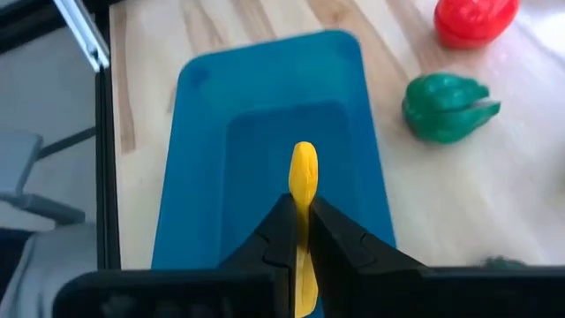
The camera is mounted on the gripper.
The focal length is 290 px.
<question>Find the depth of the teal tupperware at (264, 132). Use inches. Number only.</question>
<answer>9.6</answer>
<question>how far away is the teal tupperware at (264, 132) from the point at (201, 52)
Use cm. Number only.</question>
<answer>13.0</answer>
